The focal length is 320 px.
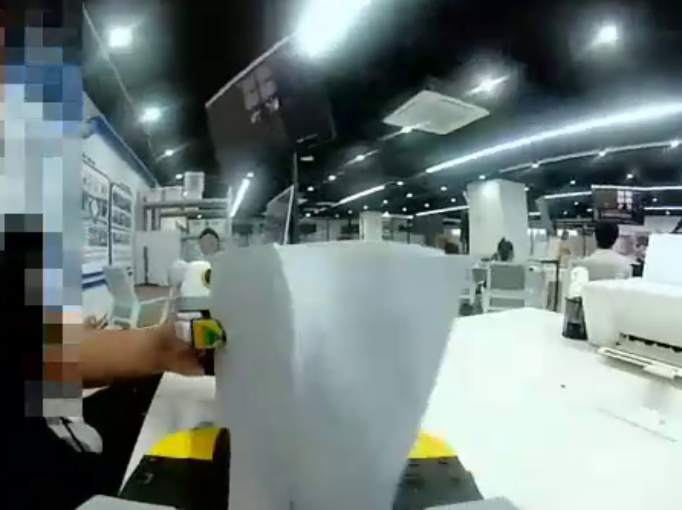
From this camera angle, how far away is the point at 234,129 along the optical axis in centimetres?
104.9

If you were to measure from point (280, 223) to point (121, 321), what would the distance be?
2410mm

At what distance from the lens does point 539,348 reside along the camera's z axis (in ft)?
1.96

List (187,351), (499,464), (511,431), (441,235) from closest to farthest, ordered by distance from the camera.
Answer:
1. (499,464)
2. (511,431)
3. (187,351)
4. (441,235)

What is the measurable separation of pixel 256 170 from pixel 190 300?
2.538 ft

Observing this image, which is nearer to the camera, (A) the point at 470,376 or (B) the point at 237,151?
(A) the point at 470,376

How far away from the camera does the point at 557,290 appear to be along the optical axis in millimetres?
2989

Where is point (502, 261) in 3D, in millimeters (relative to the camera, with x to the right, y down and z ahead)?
(1619, 36, 2938)

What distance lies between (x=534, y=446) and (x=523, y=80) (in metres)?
3.58

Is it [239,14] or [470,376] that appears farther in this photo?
[239,14]

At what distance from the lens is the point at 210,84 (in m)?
2.87

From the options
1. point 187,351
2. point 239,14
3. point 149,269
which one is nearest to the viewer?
point 187,351

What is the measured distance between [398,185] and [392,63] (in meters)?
2.88

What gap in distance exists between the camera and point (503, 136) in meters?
3.99

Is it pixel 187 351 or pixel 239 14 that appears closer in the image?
pixel 187 351

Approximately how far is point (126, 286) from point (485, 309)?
11.218ft

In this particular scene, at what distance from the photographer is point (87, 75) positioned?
6.367 feet

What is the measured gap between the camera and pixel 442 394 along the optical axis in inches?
16.79

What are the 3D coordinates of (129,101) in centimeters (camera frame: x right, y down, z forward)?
(-232.4, -185.2, 279.4)

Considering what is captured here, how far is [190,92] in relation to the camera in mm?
2937

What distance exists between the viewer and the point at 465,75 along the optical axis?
2.75m

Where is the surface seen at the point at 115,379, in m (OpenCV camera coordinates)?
(-0.326, 0.178, 0.359)

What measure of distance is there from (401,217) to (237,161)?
460.2cm
